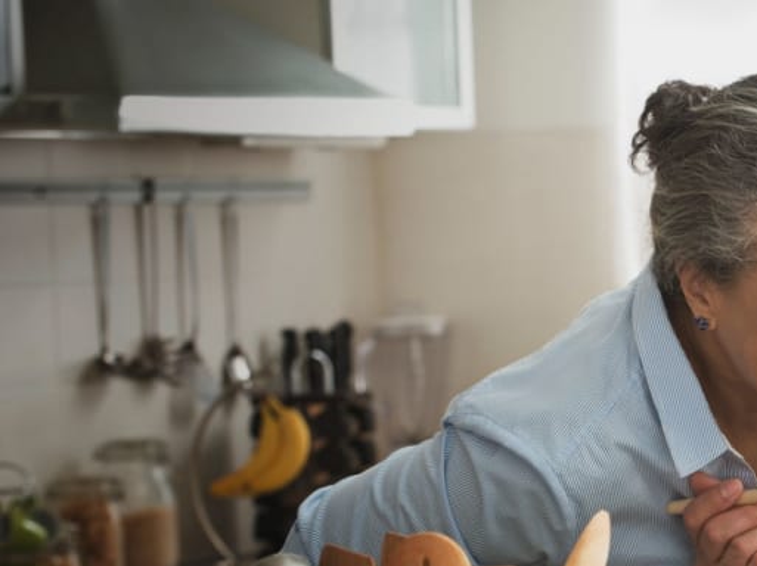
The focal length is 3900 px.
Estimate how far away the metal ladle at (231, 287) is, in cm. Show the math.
Edge pixels: (236, 199), (238, 390)
Real span ≈ 31.6 cm
Span in pixels = sqrt((238 - 236)^2 + (390 - 199)^2) = 191 px
Depth = focal length * real span / span in pixels = 3900 * 31.6 / 191 = 645.2 cm
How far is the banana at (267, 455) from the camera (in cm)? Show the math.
Edge pixels: (276, 397), (216, 497)
Real span ≈ 18.9 cm
Span in pixels = sqrt((276 - 216)^2 + (497 - 397)^2) = 117 px
Depth = focal length * real span / span in pixels = 3900 * 18.9 / 117 = 630.0 cm
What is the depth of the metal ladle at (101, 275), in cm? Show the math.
Edge pixels: (105, 197), (104, 377)
Real span ≈ 27.8 cm
Span in pixels = sqrt((105 - 104)^2 + (377 - 197)^2) = 180 px
Depth = focal length * real span / span in pixels = 3900 * 27.8 / 180 = 602.3 cm
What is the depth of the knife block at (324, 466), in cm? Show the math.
Edge pixels: (317, 395), (273, 552)
Real span ≈ 27.1 cm
Span in pixels = sqrt((317 - 273)^2 + (552 - 395)^2) = 163 px
Depth = focal length * real span / span in pixels = 3900 * 27.1 / 163 = 648.4 cm
